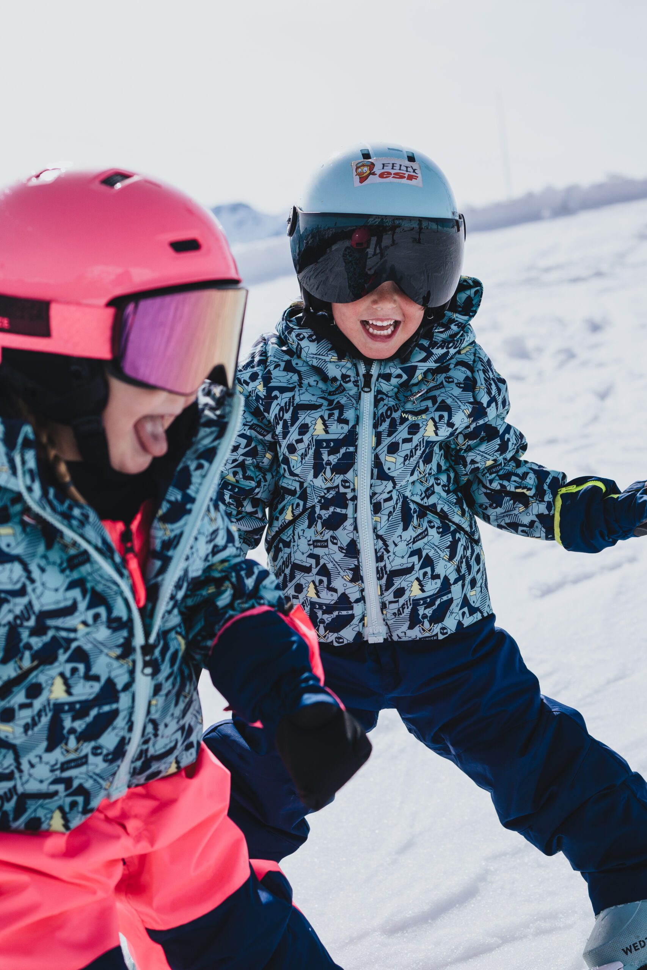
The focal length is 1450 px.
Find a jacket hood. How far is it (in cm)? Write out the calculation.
Pixel: (395, 368)
Endpoints: (294, 350), (471, 329)
Size in the image = √((471 - 294)² + (350 - 329)²) = 178 px
True size ≈ 22.5 cm
Depth = focal length · true size / size in the image = 1450 · 22.5 / 178 = 183.3 cm
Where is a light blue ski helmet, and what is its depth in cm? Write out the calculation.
Pixel: (377, 228)
Endpoints: (288, 226), (464, 228)
Size in the image = √((464 - 288)² + (228 - 226)²) = 176 px
True size ≈ 22.2 cm
Depth = focal length · true size / size in the image = 1450 · 22.2 / 176 = 182.9 cm
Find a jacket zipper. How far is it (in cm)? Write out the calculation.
Pixel: (126, 590)
Endpoints: (112, 799), (234, 392)
Size in the image = √((234 - 112)² + (799 - 392)²) = 425 px
True size ≈ 41.0 cm
Depth = focal length · true size / size in the image = 1450 · 41.0 / 425 = 139.9 cm
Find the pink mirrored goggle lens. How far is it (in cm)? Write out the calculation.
Pixel: (182, 338)
Endpoints: (118, 357), (243, 318)
Size in the image = √((243 - 118)² + (357 - 318)²) = 131 px
True size ≈ 12.4 cm
Depth = focal length · true size / size in the image = 1450 · 12.4 / 131 = 137.3 cm
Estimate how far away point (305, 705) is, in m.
1.37
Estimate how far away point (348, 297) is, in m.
1.82
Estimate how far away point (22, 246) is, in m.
1.35
